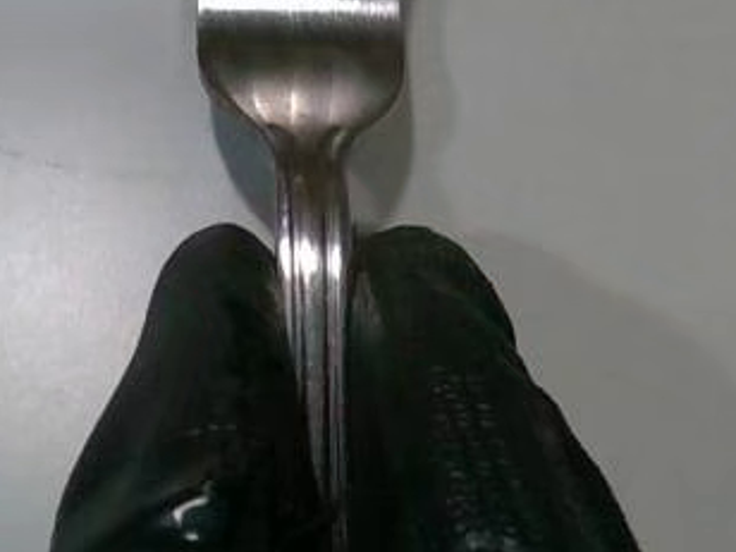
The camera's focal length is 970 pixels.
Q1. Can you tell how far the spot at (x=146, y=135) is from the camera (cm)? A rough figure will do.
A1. Around 12 cm

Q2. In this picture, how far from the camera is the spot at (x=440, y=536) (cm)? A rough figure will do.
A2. Around 6 cm

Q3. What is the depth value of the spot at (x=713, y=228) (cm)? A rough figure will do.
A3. Around 12 cm

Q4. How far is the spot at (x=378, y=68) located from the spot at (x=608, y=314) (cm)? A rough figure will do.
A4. Around 4 cm

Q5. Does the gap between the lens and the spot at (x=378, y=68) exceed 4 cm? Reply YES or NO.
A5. YES

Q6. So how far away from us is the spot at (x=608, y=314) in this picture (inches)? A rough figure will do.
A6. Around 5 in

